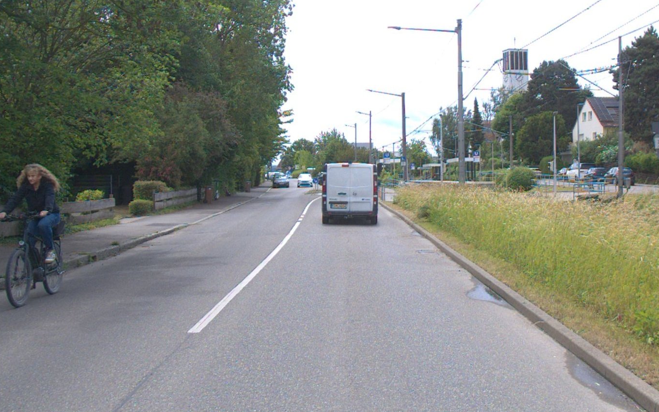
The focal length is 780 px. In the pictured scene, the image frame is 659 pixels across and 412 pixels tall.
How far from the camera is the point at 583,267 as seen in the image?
9622mm

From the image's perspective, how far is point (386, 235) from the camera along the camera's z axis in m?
20.8

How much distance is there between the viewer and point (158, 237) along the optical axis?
21859 millimetres

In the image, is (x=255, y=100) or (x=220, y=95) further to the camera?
(x=255, y=100)

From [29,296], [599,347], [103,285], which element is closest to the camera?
[599,347]

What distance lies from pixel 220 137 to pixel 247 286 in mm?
27621

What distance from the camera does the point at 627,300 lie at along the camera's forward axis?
802cm

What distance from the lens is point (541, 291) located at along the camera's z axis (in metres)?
9.61

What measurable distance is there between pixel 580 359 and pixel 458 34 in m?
35.1

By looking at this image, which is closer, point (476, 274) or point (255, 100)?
point (476, 274)

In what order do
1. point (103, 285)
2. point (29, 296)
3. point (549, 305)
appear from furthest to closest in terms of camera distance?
point (103, 285) → point (29, 296) → point (549, 305)

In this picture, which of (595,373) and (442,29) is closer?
(595,373)

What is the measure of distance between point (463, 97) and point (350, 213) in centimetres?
1757

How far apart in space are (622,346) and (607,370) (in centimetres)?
47

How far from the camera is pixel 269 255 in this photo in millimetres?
15344

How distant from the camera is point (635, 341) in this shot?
22.6ft

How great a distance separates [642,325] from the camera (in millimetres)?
6921

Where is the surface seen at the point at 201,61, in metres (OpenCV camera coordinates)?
(-7.03, -7.60, 43.34)

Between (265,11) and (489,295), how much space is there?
44120 millimetres

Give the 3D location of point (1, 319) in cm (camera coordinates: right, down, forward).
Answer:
(-379, 124, 929)

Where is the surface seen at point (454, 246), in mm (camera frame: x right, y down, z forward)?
(2612, 813, 16337)

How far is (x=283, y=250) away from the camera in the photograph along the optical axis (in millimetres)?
16529

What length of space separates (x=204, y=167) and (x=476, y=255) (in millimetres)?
29160
